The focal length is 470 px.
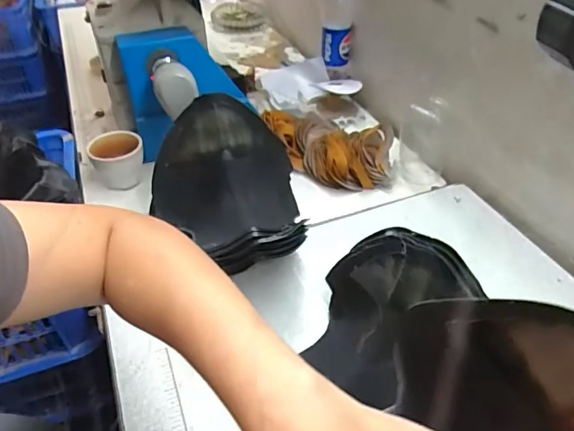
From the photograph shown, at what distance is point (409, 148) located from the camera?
0.785 meters

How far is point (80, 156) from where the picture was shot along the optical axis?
31.69 inches

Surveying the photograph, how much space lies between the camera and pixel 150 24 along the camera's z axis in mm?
706

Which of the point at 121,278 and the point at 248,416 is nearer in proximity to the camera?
the point at 248,416

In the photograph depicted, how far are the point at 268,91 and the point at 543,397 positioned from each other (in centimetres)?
83.3

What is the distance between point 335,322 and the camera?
20.29 inches

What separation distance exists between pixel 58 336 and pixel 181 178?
0.300 m

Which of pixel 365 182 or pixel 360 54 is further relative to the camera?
pixel 360 54

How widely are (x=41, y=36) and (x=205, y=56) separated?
37.13 inches

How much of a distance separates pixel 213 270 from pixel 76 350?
1.424 feet

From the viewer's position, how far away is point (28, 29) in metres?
1.402

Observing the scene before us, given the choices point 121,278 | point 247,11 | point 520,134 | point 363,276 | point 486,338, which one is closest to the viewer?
point 486,338

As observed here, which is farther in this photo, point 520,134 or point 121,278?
point 520,134

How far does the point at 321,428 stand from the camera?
8.67 inches

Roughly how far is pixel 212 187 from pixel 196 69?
285mm

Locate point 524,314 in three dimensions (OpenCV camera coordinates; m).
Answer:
(0.100, 0.042, 0.196)

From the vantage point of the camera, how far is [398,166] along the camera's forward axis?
747mm

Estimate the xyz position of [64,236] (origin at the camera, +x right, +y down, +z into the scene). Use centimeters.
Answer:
(-15.4, 1.4, 32.3)

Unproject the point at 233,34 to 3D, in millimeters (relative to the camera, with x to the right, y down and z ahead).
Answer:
(-141, -473, 1220)

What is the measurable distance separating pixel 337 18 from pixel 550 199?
59.4 centimetres

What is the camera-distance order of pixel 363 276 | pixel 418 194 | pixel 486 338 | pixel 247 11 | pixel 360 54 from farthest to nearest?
pixel 247 11 > pixel 360 54 > pixel 418 194 > pixel 363 276 > pixel 486 338

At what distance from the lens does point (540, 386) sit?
205 millimetres

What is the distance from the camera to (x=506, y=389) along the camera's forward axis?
222 millimetres
